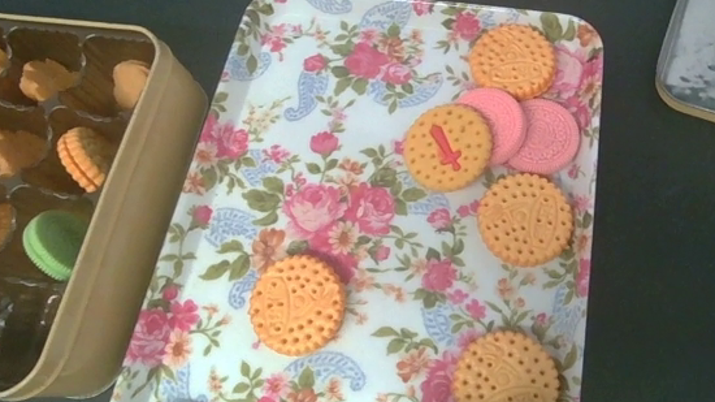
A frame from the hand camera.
(1) How wide does the round orange cookie at column 297, row 302 measure? Reply in plain English.
Solution: The width of the round orange cookie at column 297, row 302 is 4.7 cm.
(2) Tell me the distance from the viewpoint to the round orange cookie at column 297, row 302. Reply in plain English.
Solution: Looking through the camera, the round orange cookie at column 297, row 302 is about 27.3 cm away.
(3) Please compute the straight-line distance between the round orange cookie at column 297, row 302 and the round golden cookie at column 507, row 376. Reply in plain English.
Solution: The round orange cookie at column 297, row 302 and the round golden cookie at column 507, row 376 sit about 10.6 cm from each other.
(4) Is the round golden cookie at column 507, row 376 farther from the camera than the floral tray at column 346, row 61, or is it the other way around? Reply in plain English.
Solution: Measured from the camera, the farther of the round golden cookie at column 507, row 376 and the floral tray at column 346, row 61 is the floral tray.
